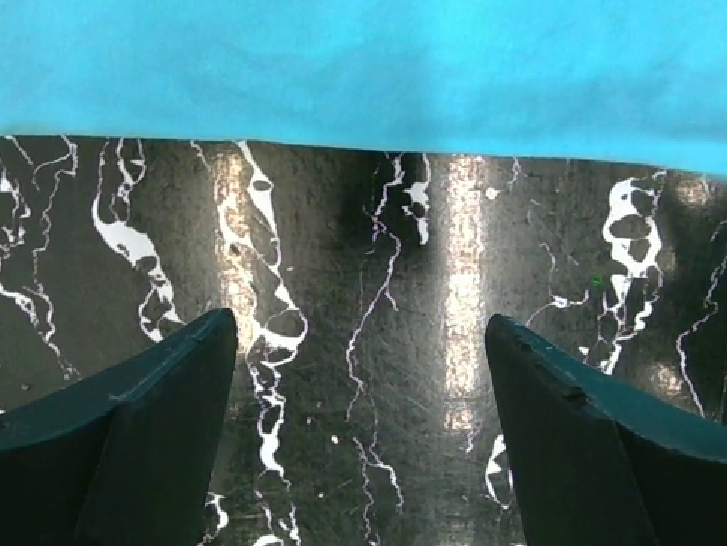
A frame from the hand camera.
What depth does the camera see the surface at (94,268) at? I need it in mm. Tell me briefly.
=> It's about 255 millimeters away.
Check: the surface at (534,416) nearer than 220 millimeters to camera? Write 1 for yes and 0 for no.
=> 1
Report the depth value at the surface at (476,419). I need it in mm. Tell me briefly.
=> Close to 270 millimeters.
How much larger is the depth of the surface at (262,374) than that of the surface at (184,522)? I need it in mm. Tell me briefly.
=> Around 154 millimeters, I think.
